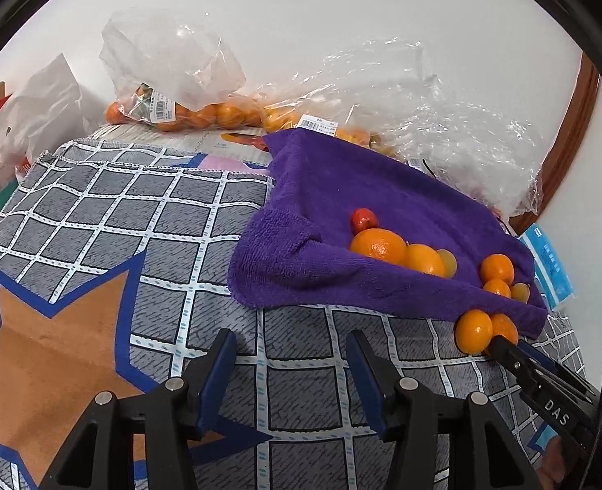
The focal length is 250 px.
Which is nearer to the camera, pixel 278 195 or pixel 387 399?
pixel 387 399

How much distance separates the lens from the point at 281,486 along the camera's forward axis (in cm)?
6.7

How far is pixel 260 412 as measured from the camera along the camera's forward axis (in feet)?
0.300

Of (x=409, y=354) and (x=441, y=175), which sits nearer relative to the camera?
(x=409, y=354)

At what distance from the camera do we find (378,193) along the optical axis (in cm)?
28.0

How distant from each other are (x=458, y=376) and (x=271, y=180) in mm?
227

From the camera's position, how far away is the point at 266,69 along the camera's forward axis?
1.105 ft

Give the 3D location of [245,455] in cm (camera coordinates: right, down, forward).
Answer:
(-2.2, 8.4, 7.4)

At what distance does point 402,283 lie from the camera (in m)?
0.143

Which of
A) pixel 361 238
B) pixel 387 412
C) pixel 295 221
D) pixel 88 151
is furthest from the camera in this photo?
pixel 88 151

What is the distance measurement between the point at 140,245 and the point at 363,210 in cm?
16.7

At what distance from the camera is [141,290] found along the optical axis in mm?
117

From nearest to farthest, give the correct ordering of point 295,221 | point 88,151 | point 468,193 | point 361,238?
point 295,221, point 361,238, point 88,151, point 468,193

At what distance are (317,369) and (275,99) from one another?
356mm

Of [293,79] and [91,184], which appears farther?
[293,79]

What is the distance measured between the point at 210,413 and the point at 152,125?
0.334 metres

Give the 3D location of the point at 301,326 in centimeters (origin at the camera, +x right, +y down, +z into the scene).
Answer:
(0.0, 4.4, 13.4)

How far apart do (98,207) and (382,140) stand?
14.37 inches

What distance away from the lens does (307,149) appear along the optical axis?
24.9 cm

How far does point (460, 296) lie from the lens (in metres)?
0.152

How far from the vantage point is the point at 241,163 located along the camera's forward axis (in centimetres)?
24.7

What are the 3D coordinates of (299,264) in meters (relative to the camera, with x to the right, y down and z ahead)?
(-0.001, 0.009, 0.124)

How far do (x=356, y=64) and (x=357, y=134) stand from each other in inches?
4.38
